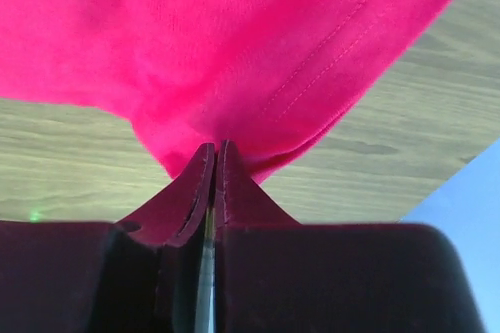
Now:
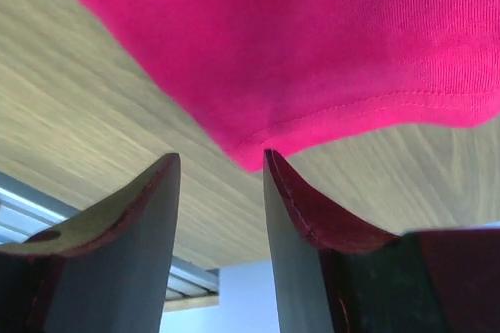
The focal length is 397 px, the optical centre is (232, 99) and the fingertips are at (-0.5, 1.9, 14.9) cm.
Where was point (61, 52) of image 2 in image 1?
[100, 138]
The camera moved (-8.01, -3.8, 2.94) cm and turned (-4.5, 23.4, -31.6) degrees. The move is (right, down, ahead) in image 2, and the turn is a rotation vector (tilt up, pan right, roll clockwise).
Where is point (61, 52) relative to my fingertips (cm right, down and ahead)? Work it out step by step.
In image 1: (100, 138)
Lens distortion: small
With the camera's turn undone = (100, 138) rotated by (4.5, -23.4, 31.6) degrees = (-106, -34)
Shift in x = -106 - 61 = -167 px
Pixels from centre = -106 - 232 = -338 px
Depth = (focal length * move right - pixels from centre * move ahead) / shift = (397 * (-8.01) - (-338) * 2.94) / (-167) = (-3179.97 - (-993.72)) / (-167) = -2186.25 / (-167) = 13.1 cm
Right of the camera = (x - centre x) * depth / focal length = (61 - 232) * 13.1 / 397 = -5.6 cm
Down from the camera = (y - centre y) * depth / focal length = (52 - 99) * 13.1 / 397 = -1.6 cm
Offset = (right, down, depth) - fingertips = (-5.6, -1.6, 13.1) - (-0.5, 1.9, 14.9) = (-5.1, -3.5, -1.8) cm
Between the fingers? no
